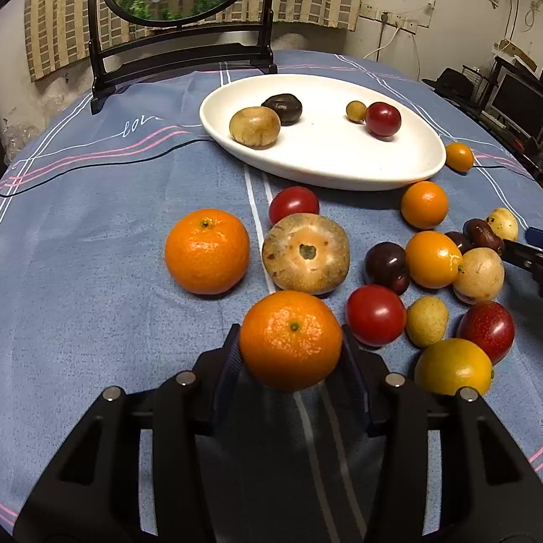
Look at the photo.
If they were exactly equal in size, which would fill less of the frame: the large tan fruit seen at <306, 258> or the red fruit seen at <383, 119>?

the red fruit

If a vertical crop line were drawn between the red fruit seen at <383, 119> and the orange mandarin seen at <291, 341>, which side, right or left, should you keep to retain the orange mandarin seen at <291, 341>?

left

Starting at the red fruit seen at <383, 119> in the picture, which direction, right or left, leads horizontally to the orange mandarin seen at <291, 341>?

left

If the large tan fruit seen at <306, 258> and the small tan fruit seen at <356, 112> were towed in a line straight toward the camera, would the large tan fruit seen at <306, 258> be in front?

yes

